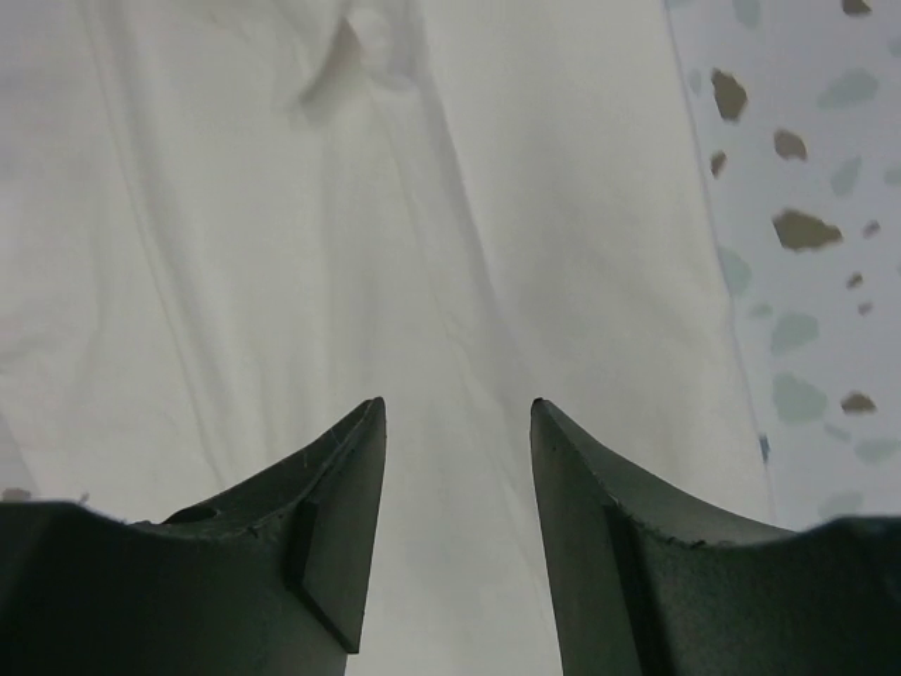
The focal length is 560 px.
how far till the fingertips are even with the white cloth at x=258, y=238 Answer: 0.108 metres
is the white cloth at x=258, y=238 on the gripper's right side Answer: nope
